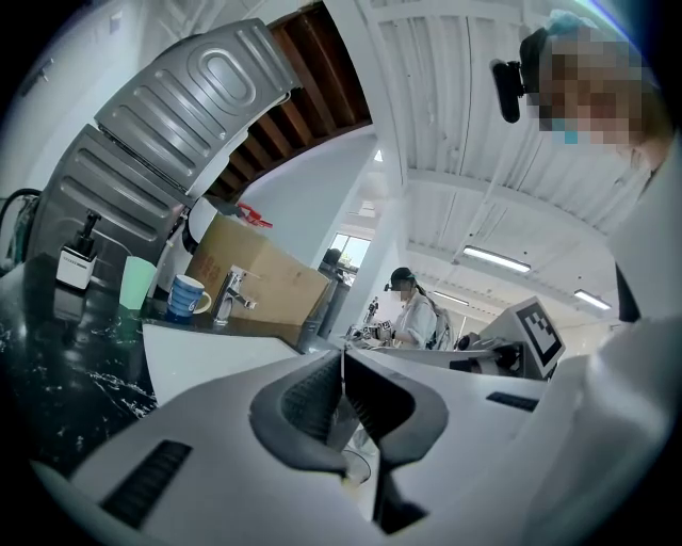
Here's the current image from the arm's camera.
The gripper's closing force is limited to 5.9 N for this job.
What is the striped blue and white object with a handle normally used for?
Drinking

What is the distance between the camera and the surface at x=391, y=215?
approximately 1.93 metres

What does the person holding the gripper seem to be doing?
Working at a sink with a gripper

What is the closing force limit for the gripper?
5.9 N

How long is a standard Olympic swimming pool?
50 metres

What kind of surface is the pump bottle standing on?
A dark, shiny marble-look countertop

Camera-to-white sink at x=214, y=357 range?
approximately 0.25 metres

